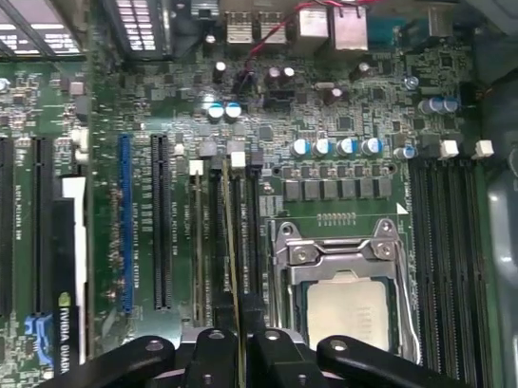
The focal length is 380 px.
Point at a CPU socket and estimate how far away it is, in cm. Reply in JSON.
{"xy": [342, 298], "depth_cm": 19.7}
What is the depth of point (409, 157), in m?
0.206
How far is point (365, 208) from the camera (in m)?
0.209
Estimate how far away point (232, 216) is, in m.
0.199
